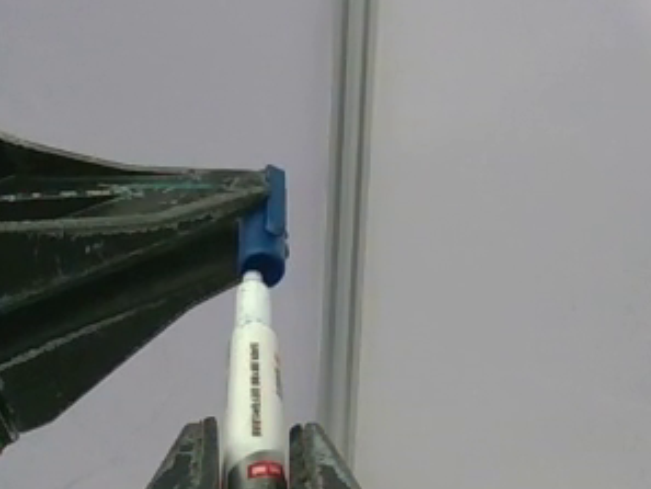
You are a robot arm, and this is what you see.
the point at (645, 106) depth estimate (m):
0.75
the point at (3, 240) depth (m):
0.21
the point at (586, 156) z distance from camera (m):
0.79
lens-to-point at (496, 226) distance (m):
0.86
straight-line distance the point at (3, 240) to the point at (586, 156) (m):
0.65
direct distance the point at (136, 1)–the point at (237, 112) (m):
0.14
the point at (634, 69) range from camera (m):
0.76
